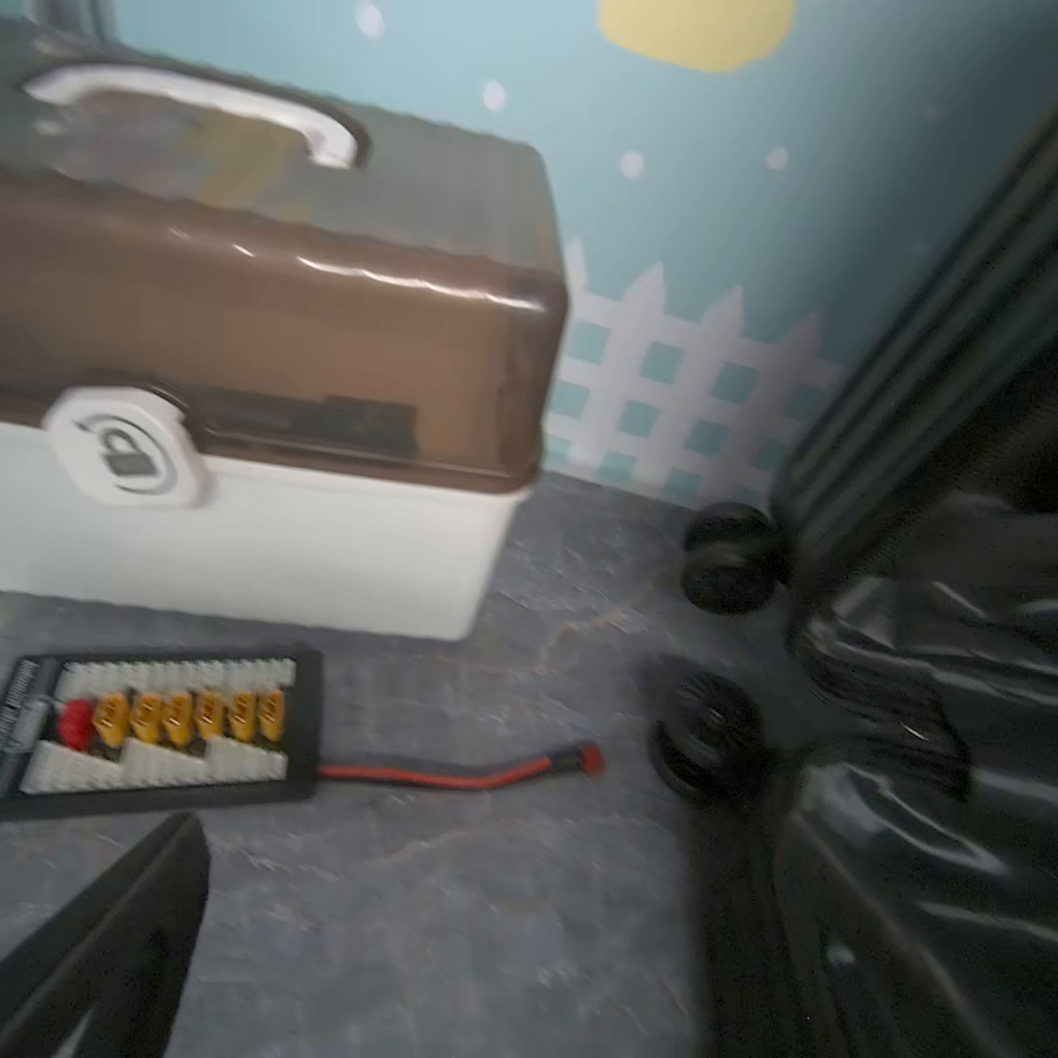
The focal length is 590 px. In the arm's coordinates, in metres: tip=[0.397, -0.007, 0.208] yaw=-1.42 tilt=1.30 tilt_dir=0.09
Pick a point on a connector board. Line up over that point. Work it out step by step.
Connector board: pixel (145, 736)
Going straight down, the gripper lands at: (376, 1055)
Offset right in the image: about -0.119 m
Offset up in the image: about 0.098 m
Image right, in the arm's axes = (cos(yaw), sin(yaw)) = (cos(-1.42), sin(-1.42)) = (0.150, -0.989)
Image up, in the arm's axes = (-sin(yaw), cos(yaw)) = (0.989, 0.150)
Move = offset right * image right + offset up * image up = -0.119 * (0.150, -0.989) + 0.098 * (0.989, 0.150) = (0.079, 0.132) m
New position = tip + move = (0.397, -0.007) + (0.079, 0.132) = (0.476, 0.125) m
Distance to move = sqrt(0.079^2 + 0.132^2) = 0.154 m
Lined up before moving (within 0.02 m)? 0.154 >= 0.02, so no
